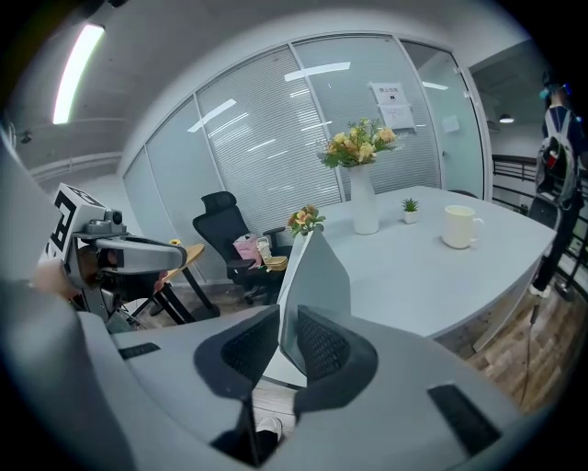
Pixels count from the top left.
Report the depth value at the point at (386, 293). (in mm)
225
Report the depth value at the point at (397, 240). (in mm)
361
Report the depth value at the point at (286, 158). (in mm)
1116
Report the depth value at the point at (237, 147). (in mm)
1127
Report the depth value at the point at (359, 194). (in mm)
418
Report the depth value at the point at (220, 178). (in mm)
1261
